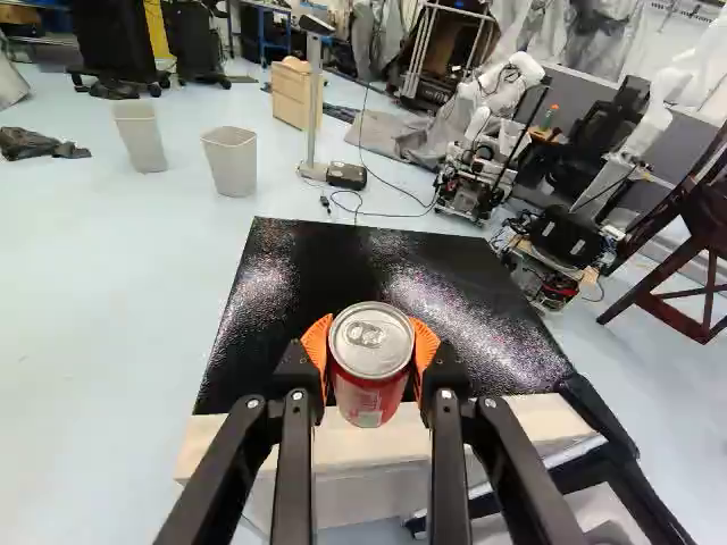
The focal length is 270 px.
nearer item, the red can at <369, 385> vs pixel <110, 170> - The red can at <369, 385>.
